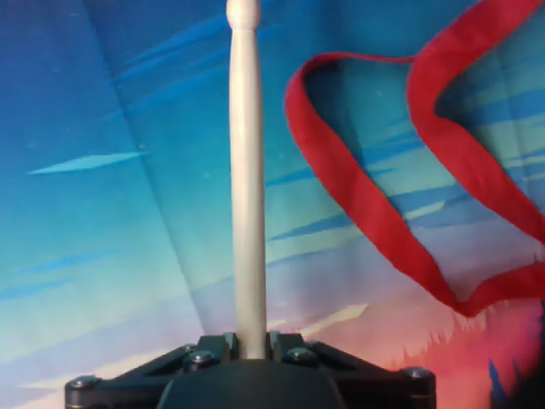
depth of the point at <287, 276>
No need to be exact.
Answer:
The depth is 32 centimeters.
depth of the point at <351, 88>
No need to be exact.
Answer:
The depth is 30 centimeters.
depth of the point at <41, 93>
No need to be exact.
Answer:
The depth is 28 centimeters.
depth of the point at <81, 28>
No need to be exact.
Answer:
The depth is 28 centimeters.
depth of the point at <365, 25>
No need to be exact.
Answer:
The depth is 29 centimeters.
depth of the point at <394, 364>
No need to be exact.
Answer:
The depth is 34 centimeters.
